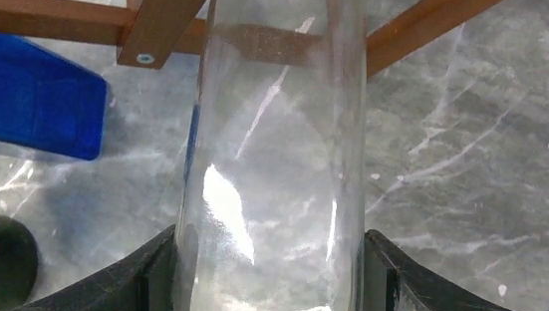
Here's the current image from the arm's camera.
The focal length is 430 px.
Measure how far the surface at (303,7) and the surface at (518,194) are from each other. 5.8 inches
What distance is the surface at (155,243) from the camera at? 4.9 inches
What is the distance between the camera and the surface at (450,72)? 9.1 inches
Compared with the surface at (37,215), is the surface at (233,31) farther from the camera? (Y/N) N
whats closer to the camera the surface at (303,7) or the surface at (518,194) the surface at (303,7)
Guess how far the surface at (32,185) is from the lens. 12.4 inches
What is the distance between the surface at (450,72) and the surface at (155,243), measured point to point? 7.1 inches
